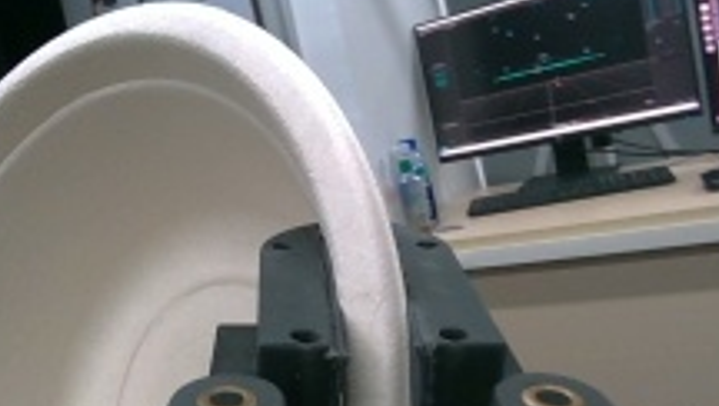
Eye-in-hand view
**The bowl at pixel (84,324) is how far from the camera in cm? Roughly is fine. Return JSON.**
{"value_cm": 19}

**the surface at (144,224) further than 10 cm from cam
Return JSON.**
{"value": true}

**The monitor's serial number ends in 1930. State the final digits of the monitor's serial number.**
1930

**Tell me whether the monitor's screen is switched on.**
Yes, the monitor's screen is on.

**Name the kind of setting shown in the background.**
An indoor computer workstation

**Identify the one closer to the camera: the surface at (660,241) or the surface at (694,51). Return JSON.**
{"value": "surface at (660,241)"}

**Say the depth of the surface at (281,4). Report lengths in cm. Roughly is fine. Return JSON.**
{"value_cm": 151}

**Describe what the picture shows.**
A black gripper holds the rim of a white bowl, with a monitor, a keyboard and plastic bottles on a desk behind it.

